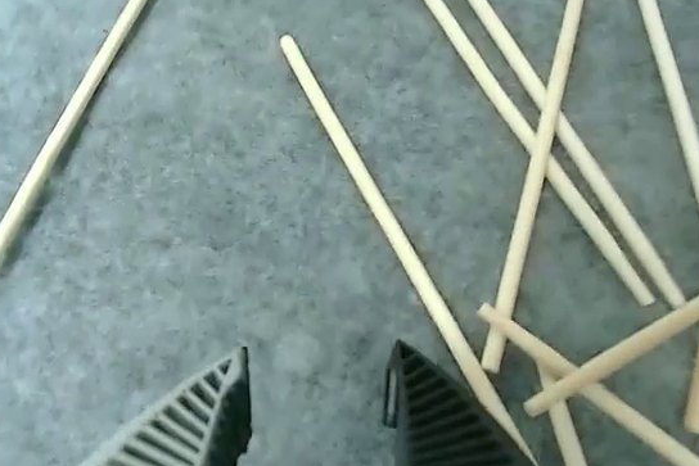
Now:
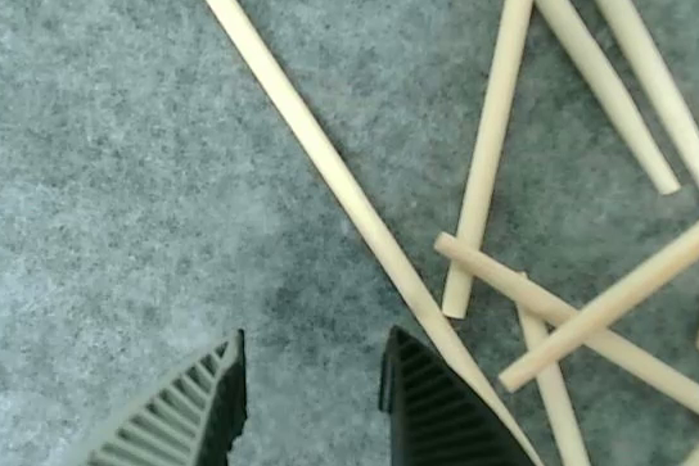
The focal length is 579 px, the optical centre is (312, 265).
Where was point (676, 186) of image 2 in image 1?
[652, 299]
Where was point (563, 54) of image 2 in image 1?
[566, 209]
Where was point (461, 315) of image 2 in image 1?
[496, 369]
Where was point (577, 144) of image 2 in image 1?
[579, 265]
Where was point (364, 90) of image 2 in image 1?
[433, 214]
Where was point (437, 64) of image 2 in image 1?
[482, 205]
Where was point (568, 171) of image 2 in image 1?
[574, 283]
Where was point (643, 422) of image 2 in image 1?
out of view
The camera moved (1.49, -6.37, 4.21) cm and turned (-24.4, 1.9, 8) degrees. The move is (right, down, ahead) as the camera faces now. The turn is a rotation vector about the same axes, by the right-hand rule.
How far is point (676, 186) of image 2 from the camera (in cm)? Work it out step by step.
Same point in image 1: (652, 299)
Lens distortion: small
Corrected for the turn = (652, 299) rotated by (24.4, -1.9, -8) degrees = (638, -7)
Shift in y = -7 - 186 = -193 px
Pixels from centre = -7 - 265 = -272 px
Depth = (focal length × move down - pixels from centre × move ahead) / shift = (579 × (-6.37) - (-272) × 4.21) / (-193) = (-3688.23 - (-1145.12)) / (-193) = -2543.11 / (-193) = 13.2 cm
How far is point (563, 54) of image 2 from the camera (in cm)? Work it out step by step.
Same point in image 1: (566, 209)
Lens distortion: small
Corrected for the turn = (566, 209) rotated by (24.4, -1.9, -8) degrees = (552, -106)
Shift in y = -106 - 54 = -160 px
Pixels from centre = -106 - 265 = -371 px
Depth = (focal length × move down - pixels from centre × move ahead) / shift = (579 × (-6.37) - (-371) × 4.21) / (-160) = (-3688.23 - (-1561.91)) / (-160) = -2126.32 / (-160) = 13.3 cm
